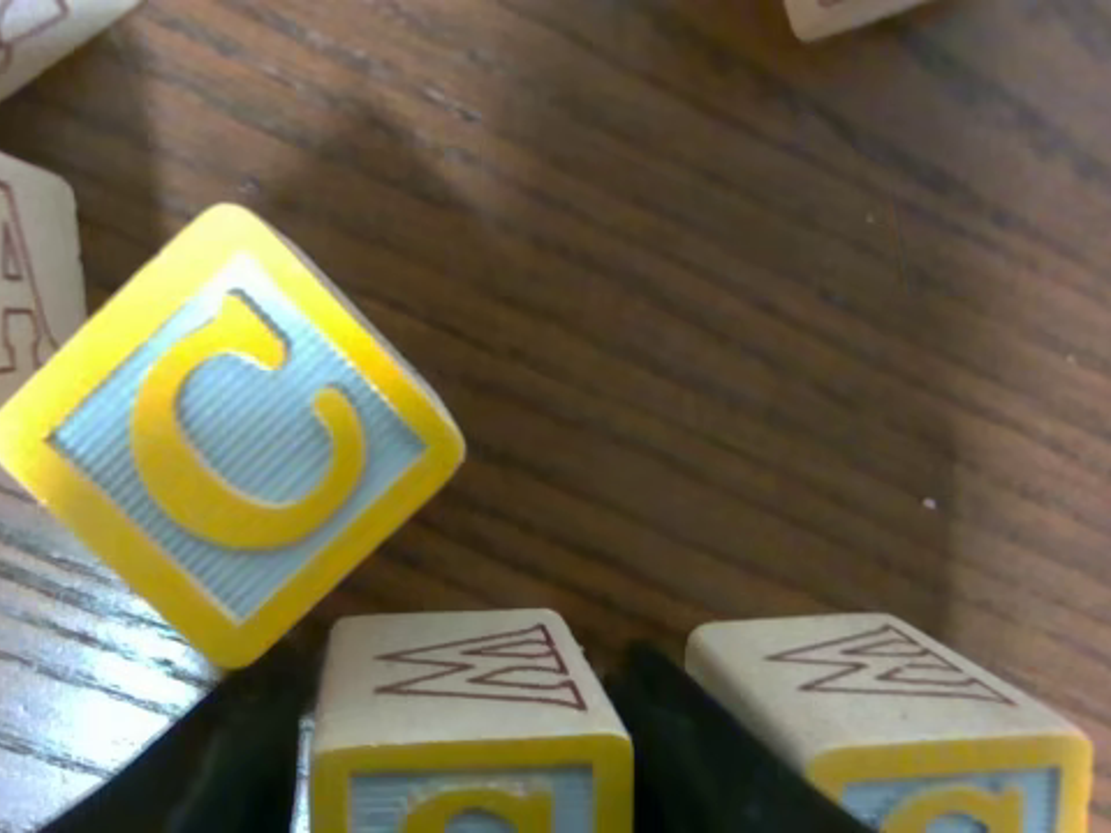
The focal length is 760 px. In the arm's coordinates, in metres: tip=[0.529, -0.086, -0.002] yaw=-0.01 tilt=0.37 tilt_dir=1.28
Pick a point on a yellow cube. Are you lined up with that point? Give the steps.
Yellow cube: pixel (230, 438)
Going straight down, the gripper lands at: (442, 682)
Error right in the picture ≈ -0.020 m
Error up in the picture ≈ 0.035 m
Picture right, in the arm's axes = (cos(yaw), sin(yaw)) = (cos(-0.01), sin(-0.01)) = (1.000, -0.010)
Picture up, in the arm's axes = (-sin(yaw), cos(yaw)) = (0.010, 1.000)
Move = error right * picture right + error up * picture up = -0.020 * (1.000, -0.010) + 0.035 * (0.010, 1.000) = (-0.020, 0.035) m
Target = tip + move = (0.529, -0.086) + (-0.020, 0.035) = (0.509, -0.051) m
Length of the move = sqrt((-0.020)^2 + 0.035^2) = 0.040 m
Lined up (within 0.02 m)? 0.040 >= 0.02, so no
